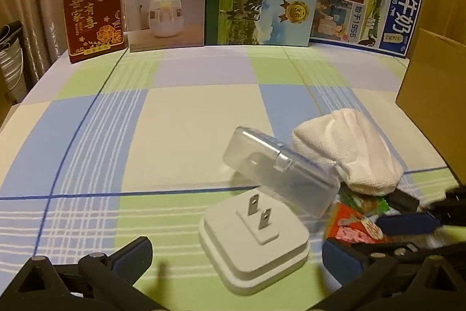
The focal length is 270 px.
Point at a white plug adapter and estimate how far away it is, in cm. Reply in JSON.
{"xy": [254, 239], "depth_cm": 16.2}
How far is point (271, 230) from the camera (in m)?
0.17
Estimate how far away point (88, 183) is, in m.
0.22
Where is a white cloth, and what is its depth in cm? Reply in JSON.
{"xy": [341, 141], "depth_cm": 21.2}
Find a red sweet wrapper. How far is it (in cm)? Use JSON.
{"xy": [349, 228], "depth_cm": 18.6}
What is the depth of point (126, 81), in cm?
34.0
